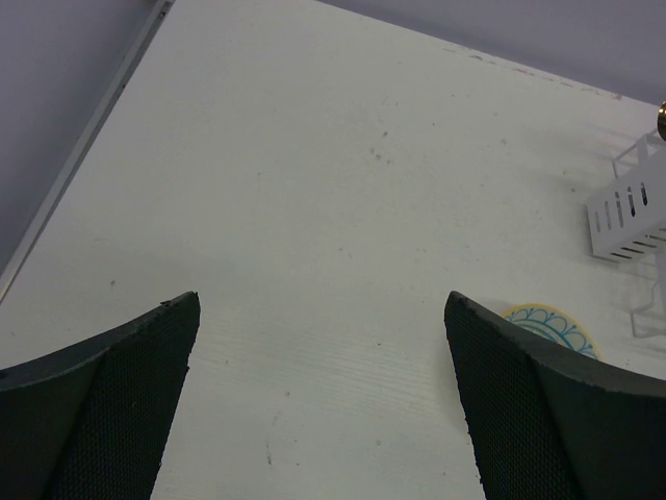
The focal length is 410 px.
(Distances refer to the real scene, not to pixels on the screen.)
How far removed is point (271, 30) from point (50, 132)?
0.298m

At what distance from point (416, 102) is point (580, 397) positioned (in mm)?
524

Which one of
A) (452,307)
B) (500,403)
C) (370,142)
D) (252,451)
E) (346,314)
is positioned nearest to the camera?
(500,403)

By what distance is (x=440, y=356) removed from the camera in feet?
1.332

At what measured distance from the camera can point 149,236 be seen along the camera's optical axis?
1.320ft

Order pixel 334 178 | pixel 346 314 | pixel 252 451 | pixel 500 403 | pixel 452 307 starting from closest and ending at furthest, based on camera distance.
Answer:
pixel 500 403, pixel 452 307, pixel 252 451, pixel 346 314, pixel 334 178

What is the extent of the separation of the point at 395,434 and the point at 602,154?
1.566 feet

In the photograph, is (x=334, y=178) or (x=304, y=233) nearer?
(x=304, y=233)

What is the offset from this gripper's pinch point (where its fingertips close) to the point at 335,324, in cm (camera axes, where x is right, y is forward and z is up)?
(0.4, 25.2, -4.5)

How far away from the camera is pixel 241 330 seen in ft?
1.253

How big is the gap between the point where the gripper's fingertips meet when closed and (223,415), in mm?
252

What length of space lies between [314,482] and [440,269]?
0.244 meters

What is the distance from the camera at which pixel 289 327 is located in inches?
15.39

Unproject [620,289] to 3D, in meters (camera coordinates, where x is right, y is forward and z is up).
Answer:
(0.335, 0.478, -0.042)

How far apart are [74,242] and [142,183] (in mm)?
86

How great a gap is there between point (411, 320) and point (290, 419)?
15.2 cm

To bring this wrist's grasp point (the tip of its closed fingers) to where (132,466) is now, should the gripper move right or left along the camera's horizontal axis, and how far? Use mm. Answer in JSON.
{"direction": "left", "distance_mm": 45}

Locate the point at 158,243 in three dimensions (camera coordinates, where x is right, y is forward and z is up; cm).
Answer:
(-18.0, 40.1, 1.0)

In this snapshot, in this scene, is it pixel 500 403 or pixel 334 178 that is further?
pixel 334 178

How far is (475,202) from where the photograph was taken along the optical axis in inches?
19.25

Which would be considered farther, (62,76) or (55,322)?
(62,76)

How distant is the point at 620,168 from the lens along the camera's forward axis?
555mm

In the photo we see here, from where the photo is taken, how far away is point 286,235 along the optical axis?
42.8 centimetres

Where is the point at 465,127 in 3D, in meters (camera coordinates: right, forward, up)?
(0.166, 0.534, 0.166)

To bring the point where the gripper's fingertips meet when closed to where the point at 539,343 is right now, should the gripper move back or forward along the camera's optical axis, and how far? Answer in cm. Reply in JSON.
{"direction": "back", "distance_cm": 5.2}

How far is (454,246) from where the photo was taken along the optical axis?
0.459 metres

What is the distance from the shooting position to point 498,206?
0.493m
